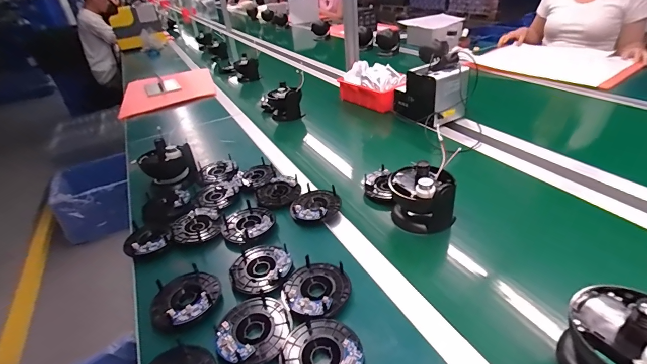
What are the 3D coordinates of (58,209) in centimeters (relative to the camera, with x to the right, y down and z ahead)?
(-138.7, 14.6, 179.3)

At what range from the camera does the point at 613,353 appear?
36.0 centimetres

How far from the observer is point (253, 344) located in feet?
1.482

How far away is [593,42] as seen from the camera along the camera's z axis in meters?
1.519

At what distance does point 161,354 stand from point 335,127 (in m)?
0.919

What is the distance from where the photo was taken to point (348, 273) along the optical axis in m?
0.535

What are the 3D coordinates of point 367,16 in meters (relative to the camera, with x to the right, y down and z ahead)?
(0.268, -1.004, 2.086)

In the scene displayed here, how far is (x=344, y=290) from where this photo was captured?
0.516 metres

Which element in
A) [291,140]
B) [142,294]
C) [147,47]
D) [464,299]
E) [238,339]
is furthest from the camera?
[147,47]

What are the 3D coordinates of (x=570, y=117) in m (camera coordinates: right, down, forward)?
(1.186, -0.308, 1.647)

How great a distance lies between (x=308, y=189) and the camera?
2.417 feet

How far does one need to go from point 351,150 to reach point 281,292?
81.1cm

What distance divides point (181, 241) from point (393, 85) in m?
0.790

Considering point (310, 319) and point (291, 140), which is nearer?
point (310, 319)

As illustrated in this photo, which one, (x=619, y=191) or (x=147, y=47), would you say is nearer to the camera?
(x=619, y=191)

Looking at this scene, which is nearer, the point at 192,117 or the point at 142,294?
the point at 142,294

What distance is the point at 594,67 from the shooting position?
1.299 m

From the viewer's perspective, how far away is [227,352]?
440mm

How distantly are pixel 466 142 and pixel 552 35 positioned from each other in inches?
40.46

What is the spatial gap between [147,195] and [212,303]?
15.65 inches

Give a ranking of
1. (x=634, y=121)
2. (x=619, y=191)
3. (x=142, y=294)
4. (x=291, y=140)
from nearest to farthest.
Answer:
(x=142, y=294) < (x=619, y=191) < (x=291, y=140) < (x=634, y=121)

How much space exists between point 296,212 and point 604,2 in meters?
1.633

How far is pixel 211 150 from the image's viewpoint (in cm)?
108.2
